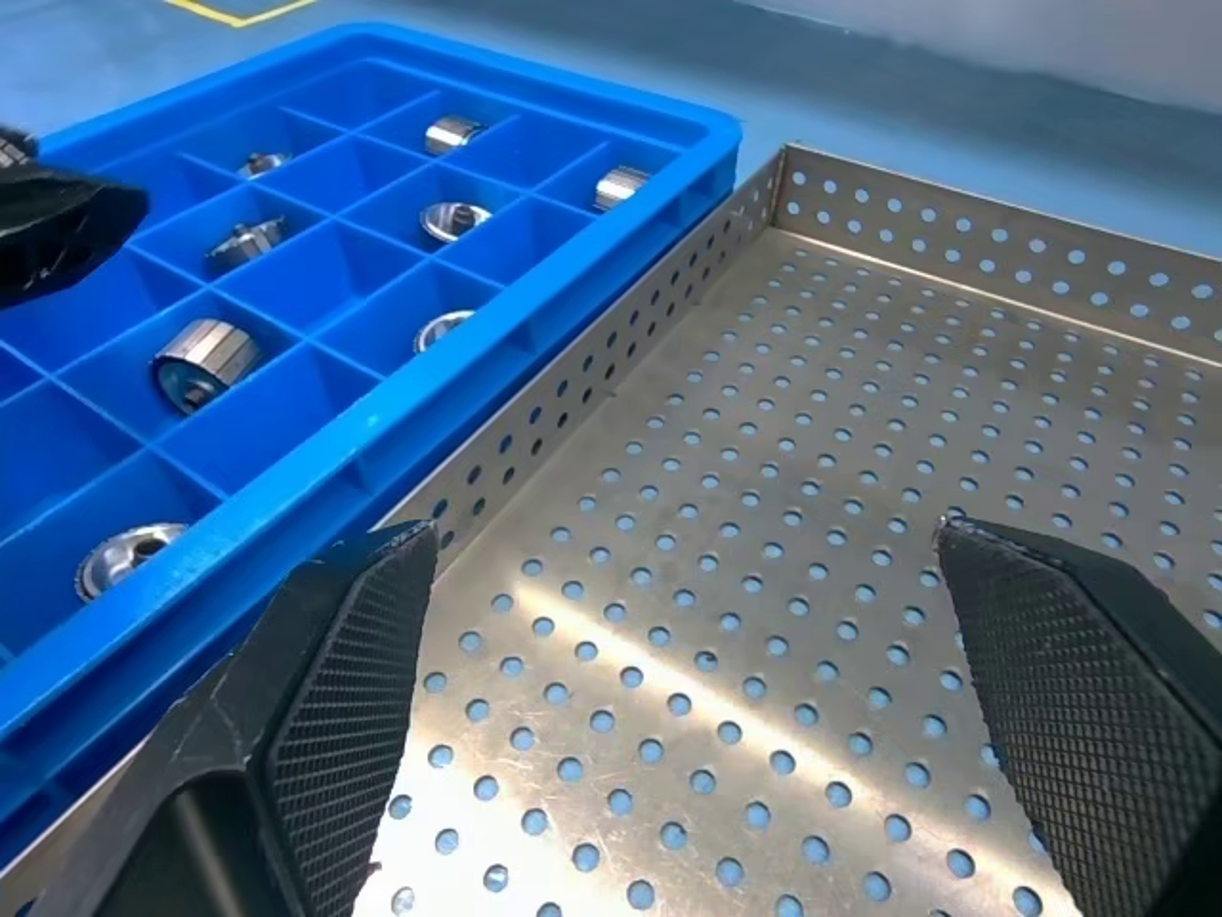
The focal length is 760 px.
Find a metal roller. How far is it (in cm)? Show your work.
Pixel: (205, 362)
Edge pixels: (166, 397), (240, 328)
Size in pixels = sqrt((240 - 166)**2 + (397 - 328)**2) = 101 px
Real size ~ 3.7 cm
Distance = focal length * real size / size in pixels = 760 * 3.7 / 101 = 27.8 cm
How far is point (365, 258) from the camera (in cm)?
31.4
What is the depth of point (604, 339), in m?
0.273
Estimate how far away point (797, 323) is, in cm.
33.6
